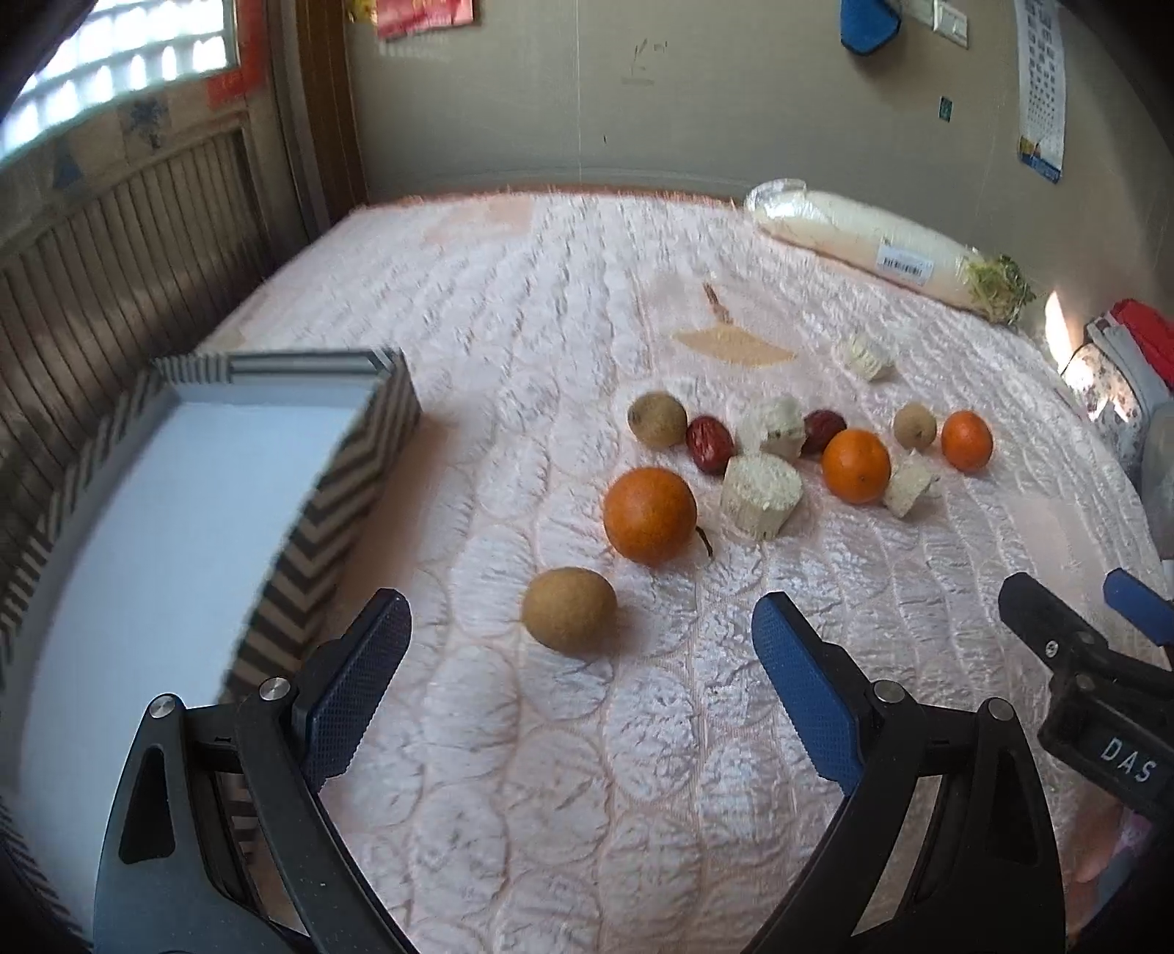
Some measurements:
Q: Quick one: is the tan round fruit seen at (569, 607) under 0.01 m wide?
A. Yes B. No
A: B
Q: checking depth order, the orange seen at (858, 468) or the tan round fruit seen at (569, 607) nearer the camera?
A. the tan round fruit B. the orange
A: A
